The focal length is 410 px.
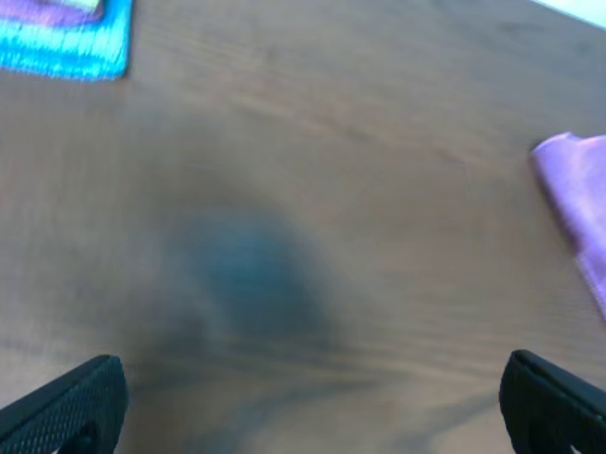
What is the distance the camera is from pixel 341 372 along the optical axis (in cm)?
23.3

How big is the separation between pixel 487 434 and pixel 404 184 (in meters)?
0.178

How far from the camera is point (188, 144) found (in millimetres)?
270

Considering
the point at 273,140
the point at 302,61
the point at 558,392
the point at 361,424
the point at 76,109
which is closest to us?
the point at 558,392

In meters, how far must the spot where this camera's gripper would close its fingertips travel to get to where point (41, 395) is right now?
0.052

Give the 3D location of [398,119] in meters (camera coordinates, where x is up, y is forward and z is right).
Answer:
(0.093, 0.351, 0.082)

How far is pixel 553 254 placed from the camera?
1.107 feet

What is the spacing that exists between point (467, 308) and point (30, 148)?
293 mm

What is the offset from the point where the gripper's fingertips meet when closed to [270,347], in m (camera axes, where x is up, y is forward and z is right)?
(-0.033, 0.132, -0.018)

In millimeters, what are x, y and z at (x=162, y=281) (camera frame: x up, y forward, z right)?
(-30, 223, -77)

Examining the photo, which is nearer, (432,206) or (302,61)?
(432,206)

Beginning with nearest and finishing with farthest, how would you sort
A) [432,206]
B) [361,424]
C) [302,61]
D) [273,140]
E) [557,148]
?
[361,424] < [273,140] < [432,206] < [302,61] < [557,148]

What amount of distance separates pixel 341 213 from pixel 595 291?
0.229 meters

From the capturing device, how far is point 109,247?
0.222 m

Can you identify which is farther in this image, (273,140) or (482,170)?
(482,170)

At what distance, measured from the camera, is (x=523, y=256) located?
32.5 centimetres

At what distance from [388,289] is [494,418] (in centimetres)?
10.1

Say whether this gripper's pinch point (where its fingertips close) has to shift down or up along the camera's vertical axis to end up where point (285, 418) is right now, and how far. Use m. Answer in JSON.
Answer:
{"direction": "down", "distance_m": 0.066}

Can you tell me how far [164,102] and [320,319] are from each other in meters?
0.177

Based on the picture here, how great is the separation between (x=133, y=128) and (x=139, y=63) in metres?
0.058

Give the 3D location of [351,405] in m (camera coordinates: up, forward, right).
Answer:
(-0.099, 0.227, 0.027)

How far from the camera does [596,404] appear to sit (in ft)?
0.215

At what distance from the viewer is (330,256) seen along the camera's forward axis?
266 millimetres

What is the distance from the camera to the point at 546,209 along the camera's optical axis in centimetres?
36.2

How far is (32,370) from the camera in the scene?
186 mm

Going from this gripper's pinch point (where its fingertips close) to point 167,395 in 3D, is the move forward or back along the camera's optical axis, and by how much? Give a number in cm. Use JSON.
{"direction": "forward", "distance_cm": 10.4}

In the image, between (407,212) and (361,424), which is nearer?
(361,424)
